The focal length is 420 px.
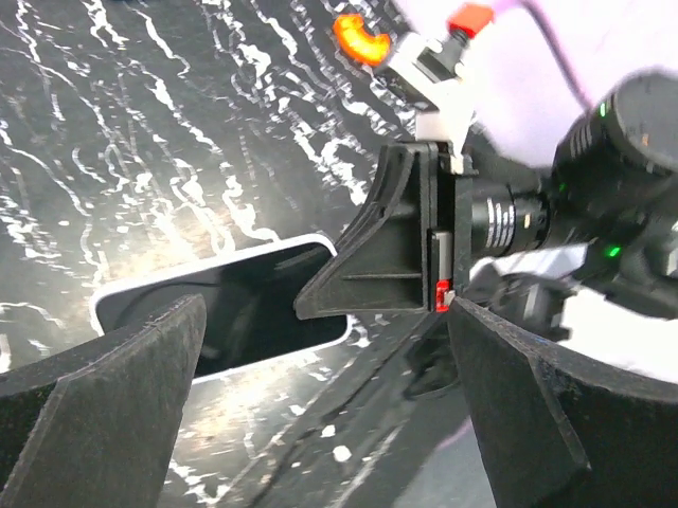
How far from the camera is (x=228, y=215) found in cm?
44.2

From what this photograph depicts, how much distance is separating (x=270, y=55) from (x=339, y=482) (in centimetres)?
49.7

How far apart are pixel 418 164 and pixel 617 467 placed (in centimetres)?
18.1

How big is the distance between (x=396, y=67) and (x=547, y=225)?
131 millimetres

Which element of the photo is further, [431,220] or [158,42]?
[158,42]

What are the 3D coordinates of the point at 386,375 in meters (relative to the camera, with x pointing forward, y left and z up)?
(0.484, -0.064, -0.138)

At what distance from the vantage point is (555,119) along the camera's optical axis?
576 millimetres

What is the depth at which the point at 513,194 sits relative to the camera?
9.57 inches

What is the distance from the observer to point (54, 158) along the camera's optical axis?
38.5cm

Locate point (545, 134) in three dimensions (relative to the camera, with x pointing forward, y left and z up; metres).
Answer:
(0.599, -0.312, 0.179)

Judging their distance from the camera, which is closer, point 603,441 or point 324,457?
point 603,441

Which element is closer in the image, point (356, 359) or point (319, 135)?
point (356, 359)

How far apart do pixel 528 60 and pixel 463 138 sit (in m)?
0.426

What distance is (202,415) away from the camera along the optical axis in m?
0.393

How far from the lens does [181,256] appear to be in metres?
0.414

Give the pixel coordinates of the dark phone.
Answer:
(265, 295)

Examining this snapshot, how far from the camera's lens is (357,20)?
0.552m

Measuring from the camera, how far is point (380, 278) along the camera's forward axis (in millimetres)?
253
